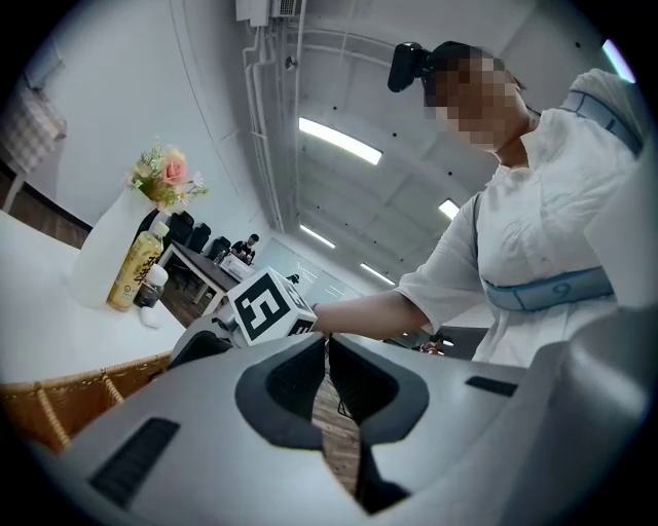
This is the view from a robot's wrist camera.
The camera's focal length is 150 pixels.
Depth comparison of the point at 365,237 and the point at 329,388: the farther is the point at 365,237.
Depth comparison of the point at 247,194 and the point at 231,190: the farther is the point at 247,194.
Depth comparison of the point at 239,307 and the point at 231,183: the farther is the point at 231,183.
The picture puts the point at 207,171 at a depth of 2.0 m.
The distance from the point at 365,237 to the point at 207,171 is 4.3 m.
